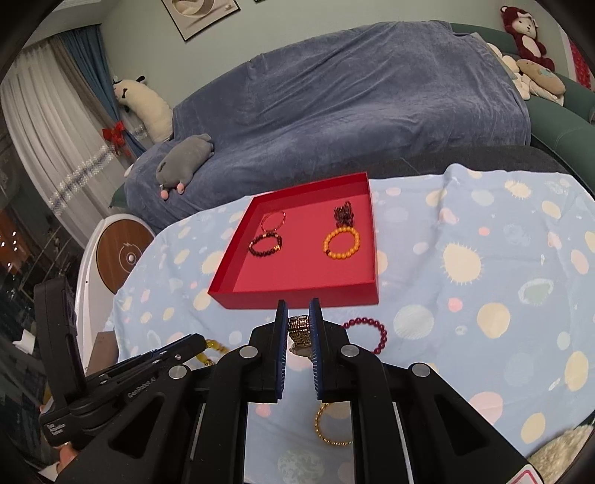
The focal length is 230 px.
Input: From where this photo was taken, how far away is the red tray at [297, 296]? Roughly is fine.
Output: 277 mm.
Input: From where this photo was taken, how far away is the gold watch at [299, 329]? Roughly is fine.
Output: 116 mm.
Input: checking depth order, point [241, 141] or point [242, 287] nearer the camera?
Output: Point [242, 287].
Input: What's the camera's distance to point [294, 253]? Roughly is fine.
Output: 383 mm.
